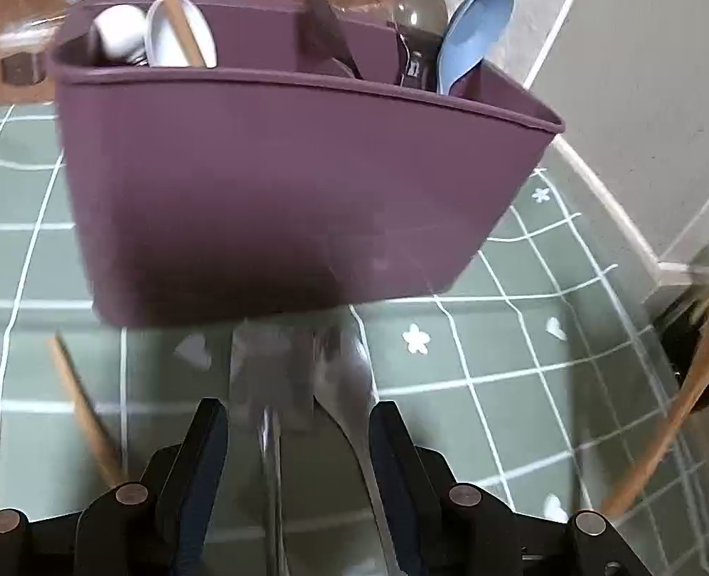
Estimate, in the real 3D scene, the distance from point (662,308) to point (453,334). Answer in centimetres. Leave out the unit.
19.8

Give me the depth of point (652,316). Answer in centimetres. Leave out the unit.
27.5

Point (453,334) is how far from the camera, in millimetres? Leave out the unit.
210

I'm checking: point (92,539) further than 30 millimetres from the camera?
Yep.

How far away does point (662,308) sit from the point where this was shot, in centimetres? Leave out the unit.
27.2

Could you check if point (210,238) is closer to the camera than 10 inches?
Yep.

